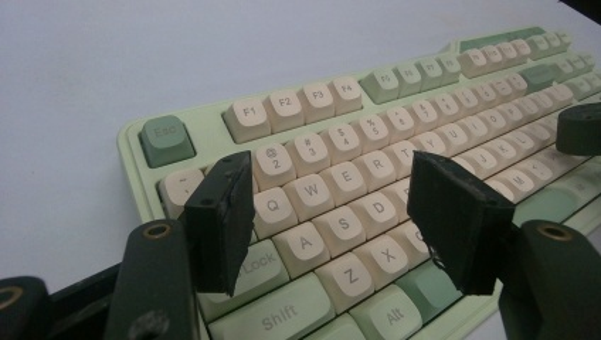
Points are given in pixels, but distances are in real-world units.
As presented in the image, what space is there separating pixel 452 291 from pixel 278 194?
0.263ft

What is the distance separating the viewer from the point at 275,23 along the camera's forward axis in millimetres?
260

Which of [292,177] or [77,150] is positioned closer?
[292,177]

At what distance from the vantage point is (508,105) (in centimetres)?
19.7

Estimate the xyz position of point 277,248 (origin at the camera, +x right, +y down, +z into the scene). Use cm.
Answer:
(-0.9, 3.0, 11.7)

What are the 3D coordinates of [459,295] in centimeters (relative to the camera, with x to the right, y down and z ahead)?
(6.4, 5.0, 12.3)

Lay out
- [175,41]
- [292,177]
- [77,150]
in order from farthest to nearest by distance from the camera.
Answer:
[175,41] > [77,150] > [292,177]

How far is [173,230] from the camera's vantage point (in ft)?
0.225

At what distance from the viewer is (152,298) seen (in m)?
0.051

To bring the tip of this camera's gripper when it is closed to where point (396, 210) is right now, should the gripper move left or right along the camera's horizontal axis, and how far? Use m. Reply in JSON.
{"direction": "right", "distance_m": 0.033}

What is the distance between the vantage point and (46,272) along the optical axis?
12.3 centimetres

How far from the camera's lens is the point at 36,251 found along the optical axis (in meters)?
0.127

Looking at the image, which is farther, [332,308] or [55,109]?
[55,109]

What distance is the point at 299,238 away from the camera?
118mm

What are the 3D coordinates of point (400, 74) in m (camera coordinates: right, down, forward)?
(0.059, -0.057, 0.182)

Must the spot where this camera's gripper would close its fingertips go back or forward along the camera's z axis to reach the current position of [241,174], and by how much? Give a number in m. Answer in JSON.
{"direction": "back", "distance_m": 0.025}

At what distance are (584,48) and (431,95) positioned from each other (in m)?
0.315

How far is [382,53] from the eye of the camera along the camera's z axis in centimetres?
26.7

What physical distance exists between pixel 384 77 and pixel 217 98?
4.09 inches

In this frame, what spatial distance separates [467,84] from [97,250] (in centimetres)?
23.4

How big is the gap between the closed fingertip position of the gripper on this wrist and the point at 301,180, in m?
0.023

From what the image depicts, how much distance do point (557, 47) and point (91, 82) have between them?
352 mm

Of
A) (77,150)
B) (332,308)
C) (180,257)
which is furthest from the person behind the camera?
(77,150)

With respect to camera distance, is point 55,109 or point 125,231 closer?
point 125,231

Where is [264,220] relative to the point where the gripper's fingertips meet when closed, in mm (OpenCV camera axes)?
(-24, 17, 8)

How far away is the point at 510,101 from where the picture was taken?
0.207m

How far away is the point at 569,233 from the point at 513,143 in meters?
0.141
